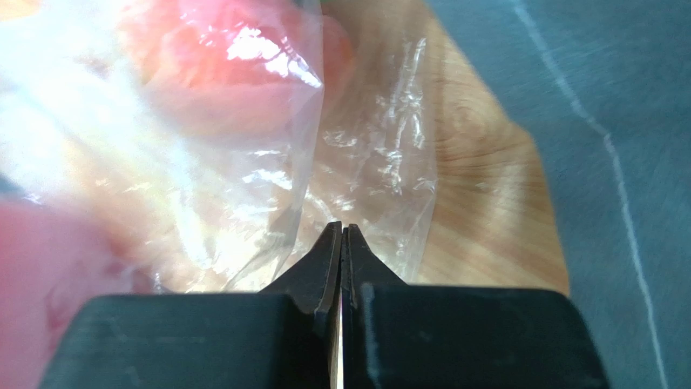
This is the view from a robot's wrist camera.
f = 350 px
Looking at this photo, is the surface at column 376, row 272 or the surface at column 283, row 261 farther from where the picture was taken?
The surface at column 283, row 261.

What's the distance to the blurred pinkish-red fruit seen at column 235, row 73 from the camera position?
6.4 inches.

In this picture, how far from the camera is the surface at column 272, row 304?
1.4 inches.

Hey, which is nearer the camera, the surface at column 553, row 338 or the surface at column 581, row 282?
The surface at column 553, row 338.

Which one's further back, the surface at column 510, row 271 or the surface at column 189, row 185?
The surface at column 189, row 185.

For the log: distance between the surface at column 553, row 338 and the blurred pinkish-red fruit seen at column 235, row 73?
6.4 inches.

